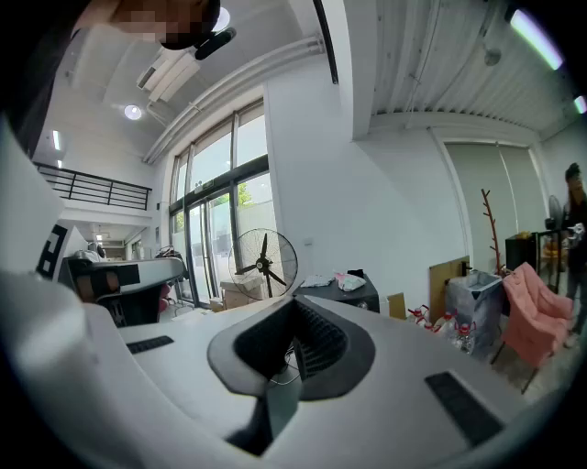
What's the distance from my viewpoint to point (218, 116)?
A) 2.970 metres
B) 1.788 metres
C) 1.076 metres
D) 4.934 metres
A)

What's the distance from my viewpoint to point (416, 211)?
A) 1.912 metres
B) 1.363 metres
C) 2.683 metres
B)

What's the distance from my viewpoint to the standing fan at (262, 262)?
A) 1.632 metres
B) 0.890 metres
A)

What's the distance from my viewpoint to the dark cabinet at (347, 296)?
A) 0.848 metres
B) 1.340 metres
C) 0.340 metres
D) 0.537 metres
A)

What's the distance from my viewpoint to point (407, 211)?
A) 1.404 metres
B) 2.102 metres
A)

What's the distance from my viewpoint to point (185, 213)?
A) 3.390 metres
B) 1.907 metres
A)

